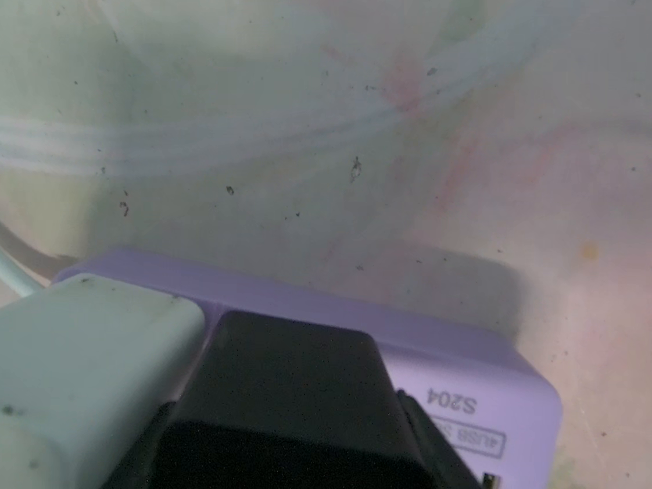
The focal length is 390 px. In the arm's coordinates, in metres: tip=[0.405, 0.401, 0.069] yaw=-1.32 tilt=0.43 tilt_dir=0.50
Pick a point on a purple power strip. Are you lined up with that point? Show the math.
Purple power strip: pixel (492, 404)
Going straight down, the gripper lands at: (296, 329)
Offset right in the picture ≈ 0.058 m
Offset up in the picture ≈ -0.007 m
Picture right, in the arm's axes = (cos(yaw), sin(yaw)) = (cos(-1.32), sin(-1.32)) = (0.248, -0.969)
Picture up, in the arm's axes = (-sin(yaw), cos(yaw)) = (0.969, 0.248)
Move = offset right · picture right + offset up · picture up = 0.058 · (0.248, -0.969) + (-0.007) · (0.969, 0.248) = (0.008, -0.058) m
New position = tip + move = (0.405, 0.401) + (0.008, -0.058) = (0.413, 0.343) m
Distance to move = √(0.008² + (-0.058)²) = 0.059 m
Lined up (within 0.02 m)? 0.059 ≥ 0.02, so no
